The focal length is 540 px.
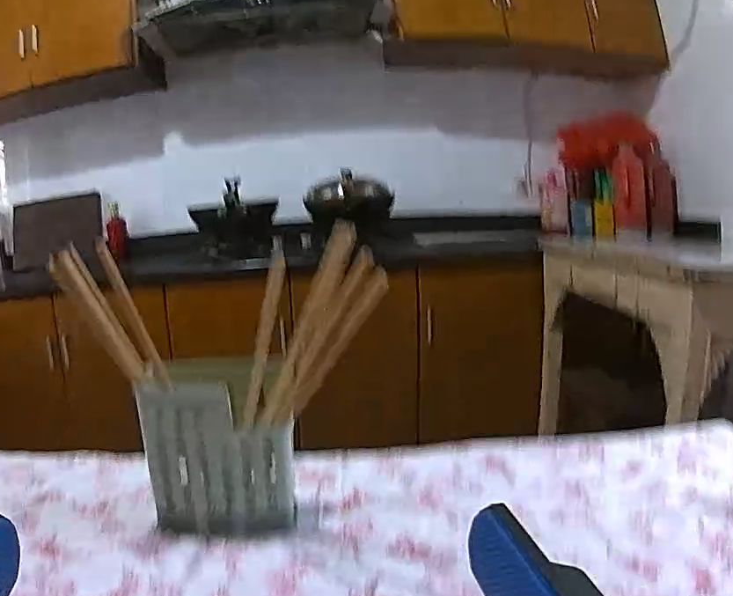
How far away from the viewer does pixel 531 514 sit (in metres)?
0.462

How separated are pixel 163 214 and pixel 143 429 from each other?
5.868ft

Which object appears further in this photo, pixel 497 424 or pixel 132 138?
pixel 132 138

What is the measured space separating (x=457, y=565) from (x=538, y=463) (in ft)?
0.701

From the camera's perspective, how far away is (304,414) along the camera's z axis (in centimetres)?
162.7

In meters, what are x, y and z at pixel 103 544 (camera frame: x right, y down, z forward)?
(-0.222, 0.214, 0.396)

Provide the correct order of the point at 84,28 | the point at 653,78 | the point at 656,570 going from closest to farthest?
the point at 656,570, the point at 84,28, the point at 653,78

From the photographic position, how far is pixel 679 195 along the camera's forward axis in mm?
1896

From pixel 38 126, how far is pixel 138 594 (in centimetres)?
222.4

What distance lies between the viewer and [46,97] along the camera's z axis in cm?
170.4

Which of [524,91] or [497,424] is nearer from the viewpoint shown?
[497,424]

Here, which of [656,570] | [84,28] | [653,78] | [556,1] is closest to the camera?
[656,570]

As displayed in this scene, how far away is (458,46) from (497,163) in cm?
52.1

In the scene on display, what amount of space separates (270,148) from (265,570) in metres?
1.860

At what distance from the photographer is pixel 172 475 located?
414 millimetres

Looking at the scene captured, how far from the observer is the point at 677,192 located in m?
1.910

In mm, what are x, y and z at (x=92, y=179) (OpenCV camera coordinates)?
(-1088, -514, 1983)

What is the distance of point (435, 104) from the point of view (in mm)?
2080

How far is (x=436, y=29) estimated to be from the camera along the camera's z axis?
1.680 metres

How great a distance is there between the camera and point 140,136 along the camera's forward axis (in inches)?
78.12

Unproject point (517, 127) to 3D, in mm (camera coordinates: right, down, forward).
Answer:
(648, -704, 2122)

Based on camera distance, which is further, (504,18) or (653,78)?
(653,78)

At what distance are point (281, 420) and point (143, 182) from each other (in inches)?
73.58
